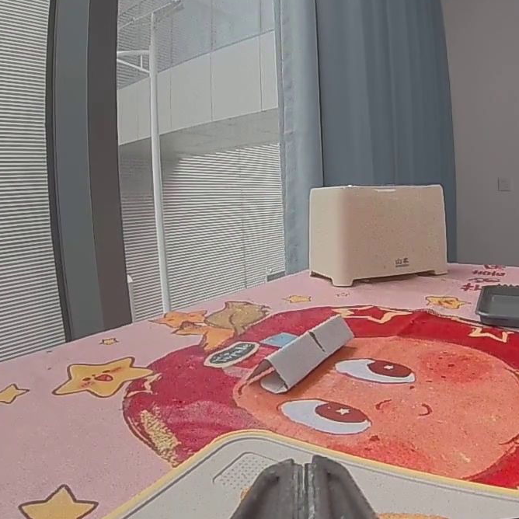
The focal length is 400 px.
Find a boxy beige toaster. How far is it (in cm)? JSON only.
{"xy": [370, 233], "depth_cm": 64.7}
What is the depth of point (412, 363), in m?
0.328
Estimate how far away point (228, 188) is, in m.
1.205
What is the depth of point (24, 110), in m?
0.704
